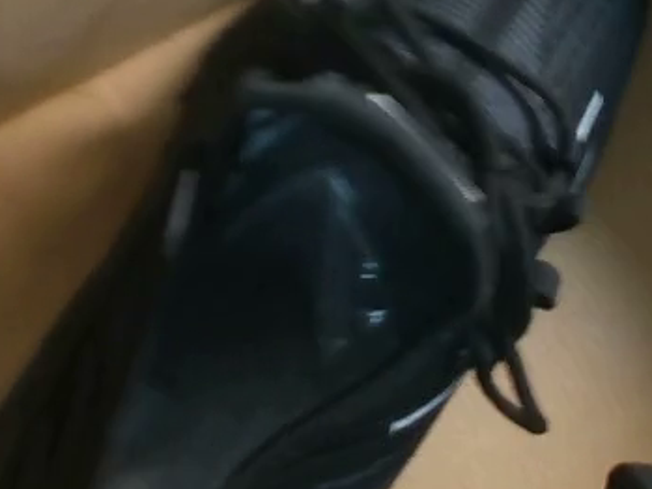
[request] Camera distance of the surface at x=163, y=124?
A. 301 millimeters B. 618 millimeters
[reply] A. 301 millimeters
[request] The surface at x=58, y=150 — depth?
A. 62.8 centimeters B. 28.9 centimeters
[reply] B. 28.9 centimeters
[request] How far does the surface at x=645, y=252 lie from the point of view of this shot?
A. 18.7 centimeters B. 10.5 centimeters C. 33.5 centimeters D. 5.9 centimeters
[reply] C. 33.5 centimeters
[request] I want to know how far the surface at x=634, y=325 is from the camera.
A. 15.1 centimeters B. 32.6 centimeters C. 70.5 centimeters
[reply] B. 32.6 centimeters
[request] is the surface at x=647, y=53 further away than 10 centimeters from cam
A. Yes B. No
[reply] A. Yes
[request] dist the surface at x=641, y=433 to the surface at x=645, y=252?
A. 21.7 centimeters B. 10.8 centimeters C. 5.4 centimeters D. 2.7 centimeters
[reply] C. 5.4 centimeters
